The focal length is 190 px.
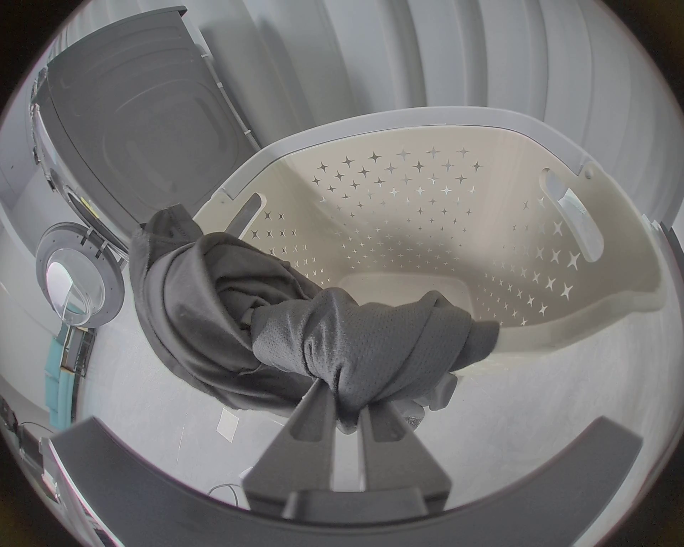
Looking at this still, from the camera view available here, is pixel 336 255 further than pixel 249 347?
Yes

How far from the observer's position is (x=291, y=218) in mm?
305

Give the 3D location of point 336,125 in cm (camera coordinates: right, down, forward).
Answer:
(-0.9, -19.9, 20.9)

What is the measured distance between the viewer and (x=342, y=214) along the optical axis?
33.9cm

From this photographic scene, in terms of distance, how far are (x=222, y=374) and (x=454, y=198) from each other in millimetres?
346

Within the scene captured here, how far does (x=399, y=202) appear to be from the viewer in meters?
0.288

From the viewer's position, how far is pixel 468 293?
366mm

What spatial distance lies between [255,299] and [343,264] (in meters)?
0.366

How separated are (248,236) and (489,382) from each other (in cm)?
48.9

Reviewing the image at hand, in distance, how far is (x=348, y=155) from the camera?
0.241 metres

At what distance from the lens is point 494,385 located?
0.256 metres

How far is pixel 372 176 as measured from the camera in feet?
0.856

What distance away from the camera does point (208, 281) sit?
76 mm

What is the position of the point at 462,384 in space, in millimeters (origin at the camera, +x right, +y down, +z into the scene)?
(227, 213, 282)

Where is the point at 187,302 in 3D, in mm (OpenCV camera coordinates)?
(-80, 15, 77)

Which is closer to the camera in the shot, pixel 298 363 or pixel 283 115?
pixel 298 363

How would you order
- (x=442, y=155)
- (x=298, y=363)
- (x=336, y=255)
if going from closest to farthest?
(x=298, y=363)
(x=442, y=155)
(x=336, y=255)

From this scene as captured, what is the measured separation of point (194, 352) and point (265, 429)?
0.408 m

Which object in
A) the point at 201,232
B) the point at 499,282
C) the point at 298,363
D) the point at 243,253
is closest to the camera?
the point at 298,363

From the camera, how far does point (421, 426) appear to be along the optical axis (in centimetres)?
26.4

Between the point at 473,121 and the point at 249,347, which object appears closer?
the point at 249,347

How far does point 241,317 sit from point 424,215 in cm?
30.7

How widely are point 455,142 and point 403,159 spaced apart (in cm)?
7.5
